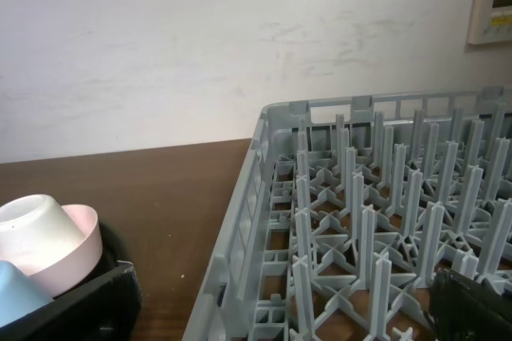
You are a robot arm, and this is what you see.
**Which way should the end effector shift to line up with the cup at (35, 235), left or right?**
Left

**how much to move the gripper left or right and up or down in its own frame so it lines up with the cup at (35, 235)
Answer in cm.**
Left: 24.4 cm and down: 11.1 cm

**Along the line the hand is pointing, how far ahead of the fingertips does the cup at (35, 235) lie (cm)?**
About 17.0 cm

